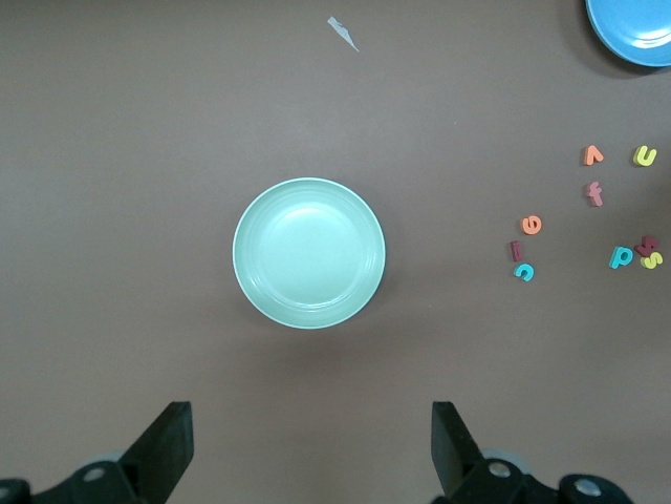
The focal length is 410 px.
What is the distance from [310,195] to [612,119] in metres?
0.418

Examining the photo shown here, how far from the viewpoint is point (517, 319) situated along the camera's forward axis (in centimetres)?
57.4

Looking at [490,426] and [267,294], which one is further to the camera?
[490,426]

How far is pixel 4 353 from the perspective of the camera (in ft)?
1.837

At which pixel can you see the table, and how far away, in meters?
(311, 420), 0.586 meters

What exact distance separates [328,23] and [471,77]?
0.197 metres

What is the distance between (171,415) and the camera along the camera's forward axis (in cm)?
13.6

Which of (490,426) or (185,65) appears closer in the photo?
(185,65)

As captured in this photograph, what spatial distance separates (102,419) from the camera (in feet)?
1.893

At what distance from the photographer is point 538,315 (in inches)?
22.62

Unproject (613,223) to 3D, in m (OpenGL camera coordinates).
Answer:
(0.382, 0.047, -0.560)

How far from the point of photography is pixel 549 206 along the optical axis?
1.819 ft

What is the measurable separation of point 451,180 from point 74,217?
50.6cm

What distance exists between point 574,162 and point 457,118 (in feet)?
0.563

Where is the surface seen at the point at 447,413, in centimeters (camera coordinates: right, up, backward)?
(3.6, -5.3, -13.6)

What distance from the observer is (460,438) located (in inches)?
4.75

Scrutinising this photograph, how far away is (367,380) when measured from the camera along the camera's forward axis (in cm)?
58.0
